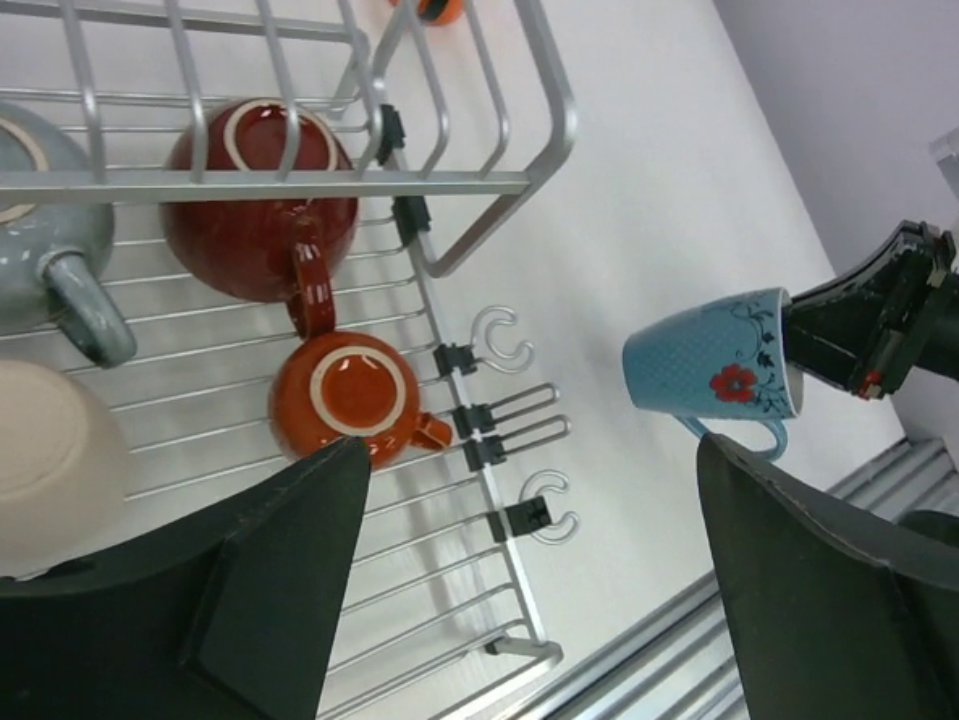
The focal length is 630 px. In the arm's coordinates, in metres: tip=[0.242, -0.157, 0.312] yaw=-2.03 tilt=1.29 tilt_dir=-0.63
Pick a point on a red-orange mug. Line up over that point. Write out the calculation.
Red-orange mug: pixel (346, 384)
Spot straight below the gripper: (301, 551)
Gap right in the picture ≈ -0.005 m (as if seen from straight overhead; perspective puts the point's pixel right of the landing spot)
Gap up in the picture ≈ 0.076 m
Picture right, in the arm's axes = (cos(yaw), sin(yaw)) = (cos(-2.03), sin(-2.03)) = (-0.443, -0.896)
Picture up, in the arm's axes = (-sin(yaw), cos(yaw)) = (0.896, -0.443)
Move = gap right × picture right + gap up × picture up = -0.005 × (-0.443, -0.896) + 0.076 × (0.896, -0.443) = (0.070, -0.029) m
Target = tip + move = (0.242, -0.157) + (0.070, -0.029) = (0.312, -0.186) m
Distance to move = √(0.070² + (-0.029)²) = 0.076 m
Lined up before the move (within 0.02 m)? 0.076 ≥ 0.02, so no
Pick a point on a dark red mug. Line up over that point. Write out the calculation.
Dark red mug: pixel (253, 248)
Spot straight below the gripper: (301, 551)
Gap right in the picture ≈ -0.062 m
Gap up in the picture ≈ 0.145 m
Picture right, in the arm's axes = (cos(yaw), sin(yaw)) = (cos(-2.03), sin(-2.03)) = (-0.443, -0.896)
Picture up, in the arm's axes = (-sin(yaw), cos(yaw)) = (0.896, -0.443)
Move = gap right × picture right + gap up × picture up = -0.062 × (-0.443, -0.896) + 0.145 × (0.896, -0.443) = (0.157, -0.009) m
Target = tip + move = (0.242, -0.157) + (0.157, -0.009) = (0.399, -0.166) m
Distance to move = √(0.157² + (-0.009)²) = 0.157 m
Lined up before the move (within 0.02 m)? 0.157 ≥ 0.02, so no
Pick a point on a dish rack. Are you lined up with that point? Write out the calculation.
Dish rack: pixel (440, 631)
Spot straight below the gripper: (301, 551)
Gap right in the picture ≈ 0.098 m
Gap up in the picture ≈ -0.046 m
Picture right, in the arm's axes = (cos(yaw), sin(yaw)) = (cos(-2.03), sin(-2.03)) = (-0.443, -0.896)
Picture up, in the arm's axes = (-sin(yaw), cos(yaw)) = (0.896, -0.443)
Move = gap right × picture right + gap up × picture up = 0.098 × (-0.443, -0.896) + (-0.046) × (0.896, -0.443) = (-0.085, -0.067) m
Target = tip + move = (0.242, -0.157) + (-0.085, -0.067) = (0.157, -0.224) m
Distance to move = √((-0.085)² + (-0.067)²) = 0.108 m
Lined up (within 0.02 m)? 0.108 ≥ 0.02, so no
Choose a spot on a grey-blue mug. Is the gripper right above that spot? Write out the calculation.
Grey-blue mug: pixel (705, 361)
Spot straight below the gripper: (301, 551)
Gap right in the picture ≈ 0.199 m
Gap up in the picture ≈ 0.110 m
Picture right, in the arm's axes = (cos(yaw), sin(yaw)) = (cos(-2.03), sin(-2.03)) = (-0.443, -0.896)
Picture up, in the arm's axes = (-sin(yaw), cos(yaw)) = (0.896, -0.443)
Move = gap right × picture right + gap up × picture up = 0.199 × (-0.443, -0.896) + 0.110 × (0.896, -0.443) = (0.010, -0.227) m
Target = tip + move = (0.242, -0.157) + (0.010, -0.227) = (0.252, -0.384) m
Distance to move = √(0.010² + (-0.227)²) = 0.227 m
Lined up (within 0.02 m)? 0.227 ≥ 0.02, so no
